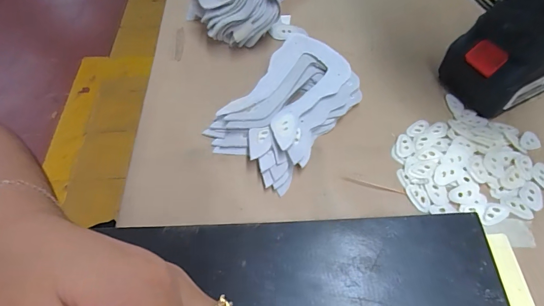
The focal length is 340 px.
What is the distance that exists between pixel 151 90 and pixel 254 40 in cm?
12.4

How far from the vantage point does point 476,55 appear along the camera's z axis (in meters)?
0.31

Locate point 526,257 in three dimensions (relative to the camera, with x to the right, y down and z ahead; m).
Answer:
(0.197, 0.081, 0.264)

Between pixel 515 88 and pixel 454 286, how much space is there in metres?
0.18

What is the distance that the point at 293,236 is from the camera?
0.26m

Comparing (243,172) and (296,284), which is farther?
(243,172)

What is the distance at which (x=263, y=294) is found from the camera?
0.23 metres

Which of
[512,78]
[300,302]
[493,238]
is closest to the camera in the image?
[300,302]

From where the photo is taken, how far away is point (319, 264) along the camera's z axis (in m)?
0.24

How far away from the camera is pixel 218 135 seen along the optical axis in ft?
1.07

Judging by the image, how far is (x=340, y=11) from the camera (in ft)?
1.42

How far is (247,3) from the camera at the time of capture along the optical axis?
0.35 metres

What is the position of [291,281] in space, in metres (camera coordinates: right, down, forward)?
(0.014, 0.090, 0.239)

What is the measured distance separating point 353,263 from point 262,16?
0.843 feet

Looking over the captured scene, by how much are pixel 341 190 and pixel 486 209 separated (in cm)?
11.9

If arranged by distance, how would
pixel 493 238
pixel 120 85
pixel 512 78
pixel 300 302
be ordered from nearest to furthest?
pixel 300 302
pixel 493 238
pixel 512 78
pixel 120 85

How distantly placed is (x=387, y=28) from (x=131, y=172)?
338mm

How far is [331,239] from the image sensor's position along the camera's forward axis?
9.98 inches

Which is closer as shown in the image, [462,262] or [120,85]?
[462,262]

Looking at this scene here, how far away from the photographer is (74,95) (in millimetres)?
1406

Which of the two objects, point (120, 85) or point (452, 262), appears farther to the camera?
point (120, 85)

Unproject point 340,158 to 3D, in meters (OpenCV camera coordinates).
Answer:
(0.063, 0.005, 0.315)

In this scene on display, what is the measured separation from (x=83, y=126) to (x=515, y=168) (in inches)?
57.00
